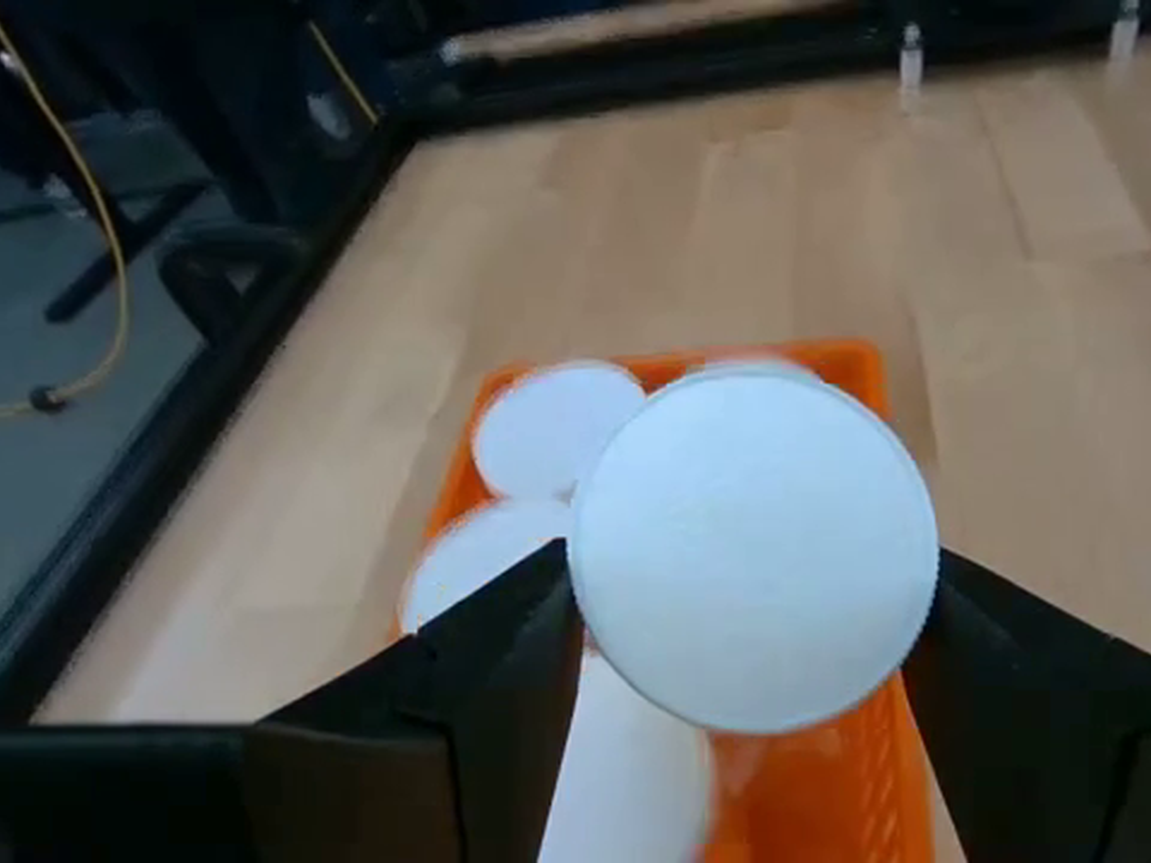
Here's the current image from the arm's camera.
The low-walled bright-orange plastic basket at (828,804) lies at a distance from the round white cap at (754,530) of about 110 millimetres.
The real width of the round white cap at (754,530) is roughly 46 millimetres.
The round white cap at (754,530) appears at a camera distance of 100 millimetres.
